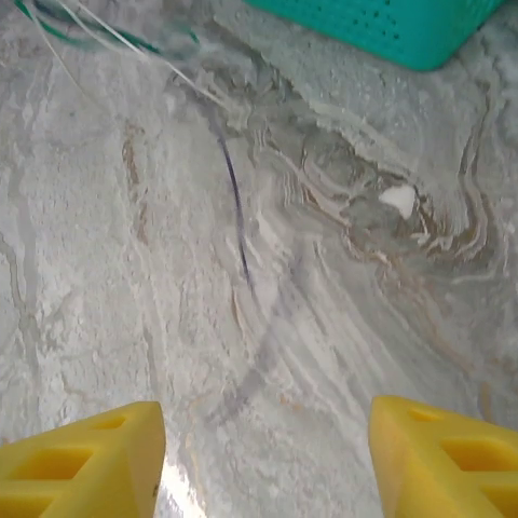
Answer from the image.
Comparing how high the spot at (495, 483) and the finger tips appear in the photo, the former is lower.
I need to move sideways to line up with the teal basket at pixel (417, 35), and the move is 9.0 centimetres right.
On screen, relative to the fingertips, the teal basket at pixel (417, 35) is higher.
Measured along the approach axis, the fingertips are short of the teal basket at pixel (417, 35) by 20.5 centimetres.
